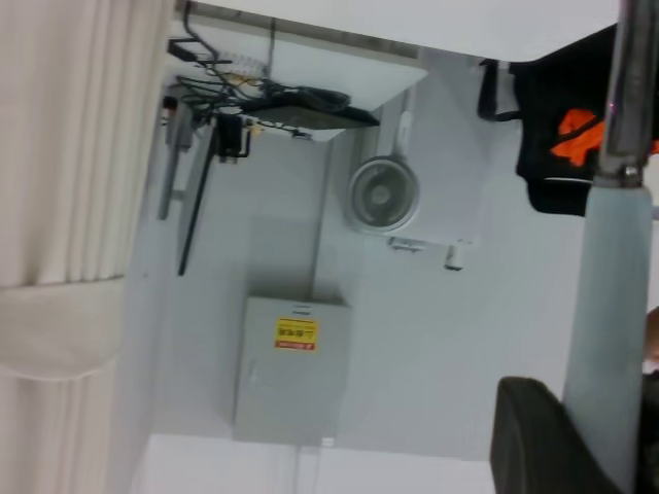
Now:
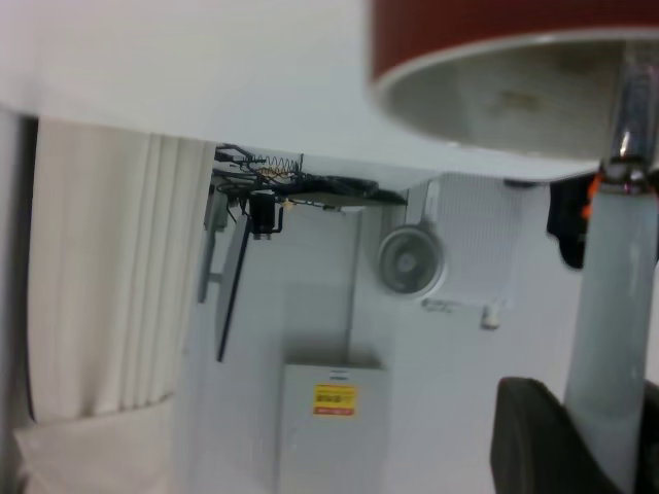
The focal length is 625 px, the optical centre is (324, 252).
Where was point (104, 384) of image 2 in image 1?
[49, 252]
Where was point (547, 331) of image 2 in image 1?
[509, 274]
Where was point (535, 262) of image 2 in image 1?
[502, 205]
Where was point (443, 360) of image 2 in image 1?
[406, 299]
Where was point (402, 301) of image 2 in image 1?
[368, 238]
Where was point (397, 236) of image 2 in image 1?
[371, 167]
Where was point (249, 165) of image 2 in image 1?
[215, 67]
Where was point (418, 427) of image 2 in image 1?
[378, 363]
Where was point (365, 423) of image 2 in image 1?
[325, 357]
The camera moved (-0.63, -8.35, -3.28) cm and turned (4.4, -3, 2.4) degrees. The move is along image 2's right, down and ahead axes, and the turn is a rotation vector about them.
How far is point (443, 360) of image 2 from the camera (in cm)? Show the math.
Same point in image 1: (406, 299)
Lens distortion: small
Corrected for the turn = (406, 299) rotated by (-4.4, 3, -2.4) degrees = (443, 344)
Parallax in y = 344 − 360 = -16 px
Pixels from centre = 344 − 252 = 92 px
Depth = (focal length × move down − pixels from centre × move ahead) / parallax = (625 × (-8.35) − 92 × (-3.28)) / (-16) = (-5218.75 − (-301.76)) / (-16) = -4916.99 / (-16) = 307.3 cm
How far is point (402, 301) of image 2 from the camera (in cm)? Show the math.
Same point in image 1: (368, 238)
Lens distortion: small
Corrected for the turn = (368, 238) rotated by (-4.4, 3, -2.4) degrees = (401, 284)
Parallax in y = 284 − 301 = -17 px
Pixels from centre = 284 − 252 = 32 px
Depth = (focal length × move down − pixels from centre × move ahead) / parallax = (625 × (-8.35) − 32 × (-3.28)) / (-17) = (-5218.75 − (-104.96)) / (-17) = -5113.79 / (-17) = 300.8 cm
